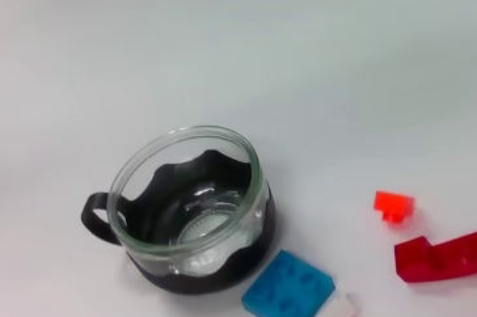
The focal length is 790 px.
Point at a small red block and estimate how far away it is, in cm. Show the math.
Pixel: (395, 206)
Edge pixels: (373, 204), (413, 212)
Size in the image = √((413 - 373)² + (212 - 204)²) = 41 px
Actual size ≈ 2.0 cm
Distance = focal length × actual size / size in the image = 790 × 2.0 / 41 = 38.5 cm
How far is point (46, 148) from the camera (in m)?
0.488
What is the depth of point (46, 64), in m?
0.550
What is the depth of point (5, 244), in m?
0.438
